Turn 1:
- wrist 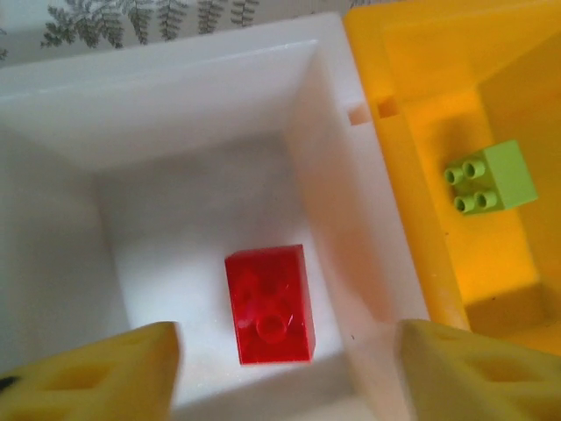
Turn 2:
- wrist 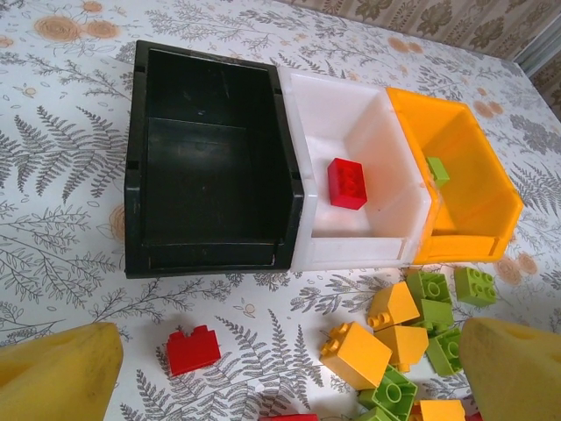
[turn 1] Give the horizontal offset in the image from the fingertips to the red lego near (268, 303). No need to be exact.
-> Left by 7 millimetres
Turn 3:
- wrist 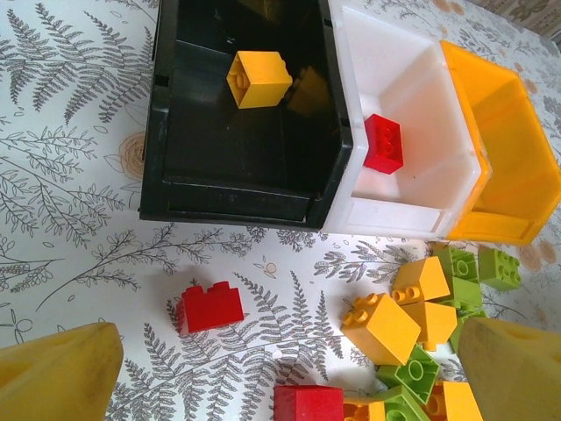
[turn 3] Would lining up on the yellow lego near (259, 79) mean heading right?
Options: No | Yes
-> No
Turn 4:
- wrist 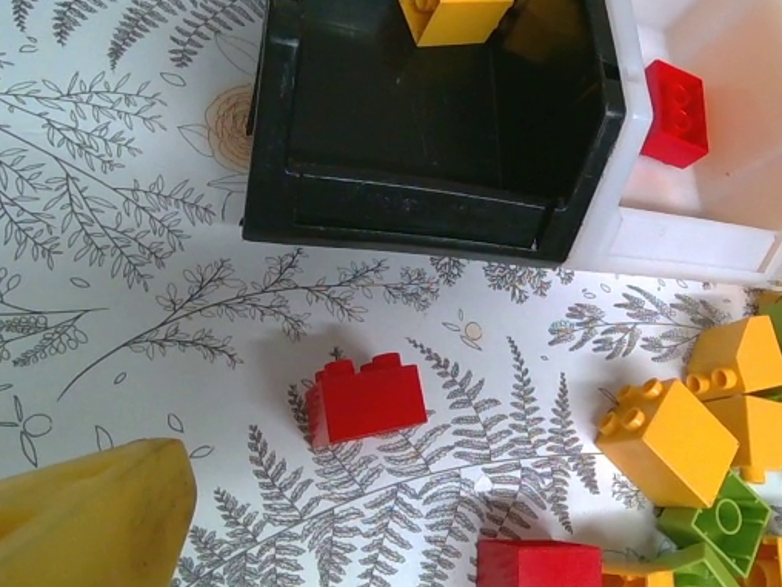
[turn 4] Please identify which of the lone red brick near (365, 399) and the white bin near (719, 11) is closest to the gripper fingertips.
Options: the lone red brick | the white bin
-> the lone red brick
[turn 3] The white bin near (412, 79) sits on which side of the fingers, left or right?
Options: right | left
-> right
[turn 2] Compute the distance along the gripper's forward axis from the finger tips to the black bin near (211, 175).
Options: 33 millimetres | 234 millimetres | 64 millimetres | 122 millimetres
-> 234 millimetres
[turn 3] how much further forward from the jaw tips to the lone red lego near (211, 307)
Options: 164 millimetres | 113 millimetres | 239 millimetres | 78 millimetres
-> 78 millimetres
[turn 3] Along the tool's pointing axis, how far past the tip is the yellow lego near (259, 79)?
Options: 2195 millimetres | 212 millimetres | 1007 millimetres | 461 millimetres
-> 212 millimetres
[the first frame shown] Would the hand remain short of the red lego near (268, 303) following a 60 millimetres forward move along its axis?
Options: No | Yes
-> No
